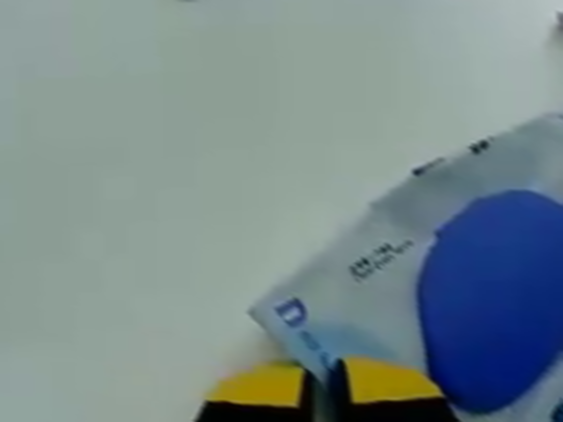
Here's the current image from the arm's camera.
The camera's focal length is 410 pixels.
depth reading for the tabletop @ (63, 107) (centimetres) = 19.1
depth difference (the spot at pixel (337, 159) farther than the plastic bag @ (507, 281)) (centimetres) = 4.8
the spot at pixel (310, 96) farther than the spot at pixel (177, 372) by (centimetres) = 6.5
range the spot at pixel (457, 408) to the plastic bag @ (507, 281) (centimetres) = 5.1
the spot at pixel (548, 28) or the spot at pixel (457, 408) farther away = spot at pixel (548, 28)
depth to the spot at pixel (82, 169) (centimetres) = 17.3
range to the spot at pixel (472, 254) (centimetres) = 13.8
